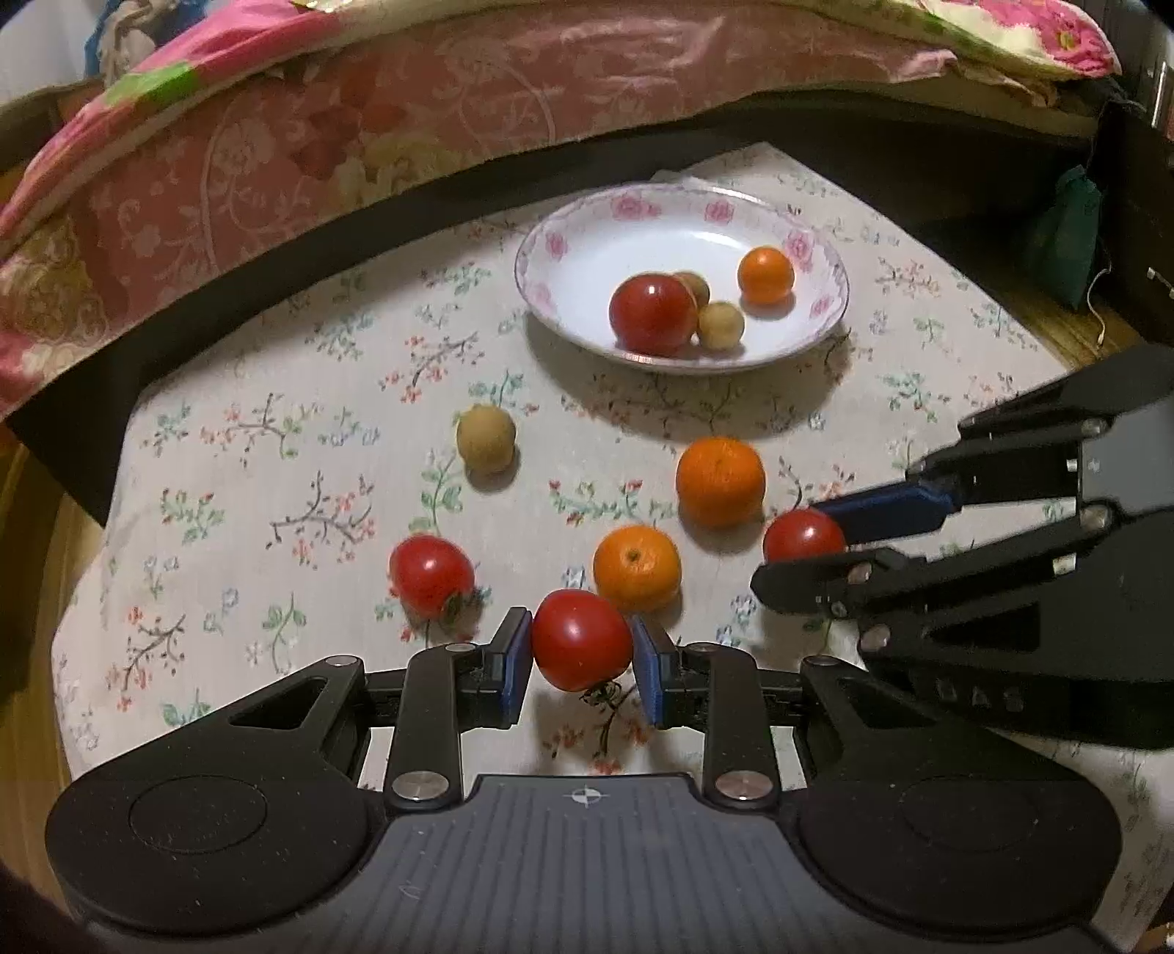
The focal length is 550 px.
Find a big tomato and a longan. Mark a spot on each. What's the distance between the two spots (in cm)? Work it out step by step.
Big tomato: pixel (653, 312), depth ~ 24.0 cm
Longan: pixel (486, 439), depth ~ 22.9 cm
Offset in the image plane ~ 9.4 cm
Depth offset = 24.0 - 22.9 = 1.1 cm
Total distance = sqrt(offset in the image plane**2 + depth offset**2) = sqrt(9.4**2 + 1.1**2) = 9.5 cm
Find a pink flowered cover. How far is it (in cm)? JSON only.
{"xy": [439, 111], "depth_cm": 28.8}
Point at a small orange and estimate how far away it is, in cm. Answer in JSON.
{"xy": [764, 274], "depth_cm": 26.8}
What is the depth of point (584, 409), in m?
0.258
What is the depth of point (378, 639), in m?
0.199
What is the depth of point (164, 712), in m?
0.174
